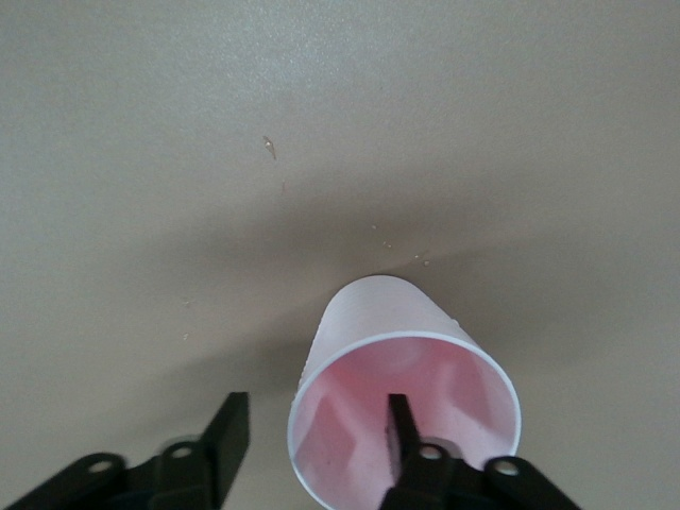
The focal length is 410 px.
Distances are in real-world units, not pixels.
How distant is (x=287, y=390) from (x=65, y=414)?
0.12m

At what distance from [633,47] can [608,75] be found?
0.01m

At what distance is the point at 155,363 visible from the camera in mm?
208

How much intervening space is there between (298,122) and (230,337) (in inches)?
4.25

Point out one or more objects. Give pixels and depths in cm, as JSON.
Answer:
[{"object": "cup", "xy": [371, 318], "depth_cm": 13.9}]

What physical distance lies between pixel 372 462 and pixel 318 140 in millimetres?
134

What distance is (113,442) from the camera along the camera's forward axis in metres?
0.22

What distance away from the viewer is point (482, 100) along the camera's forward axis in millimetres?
177

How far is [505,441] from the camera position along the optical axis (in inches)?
5.24

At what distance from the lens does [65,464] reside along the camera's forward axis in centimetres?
22.3

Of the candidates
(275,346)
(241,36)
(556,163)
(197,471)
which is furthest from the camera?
(275,346)

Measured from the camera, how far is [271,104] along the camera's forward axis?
0.571ft

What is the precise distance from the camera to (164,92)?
0.561 ft

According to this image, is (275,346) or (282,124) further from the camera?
(275,346)

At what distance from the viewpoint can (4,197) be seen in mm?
181

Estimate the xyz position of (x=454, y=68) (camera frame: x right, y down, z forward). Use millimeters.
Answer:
(47, -81, 173)

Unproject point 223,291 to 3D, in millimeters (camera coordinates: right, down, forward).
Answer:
(-57, 15, 198)

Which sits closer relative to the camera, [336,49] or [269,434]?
[336,49]
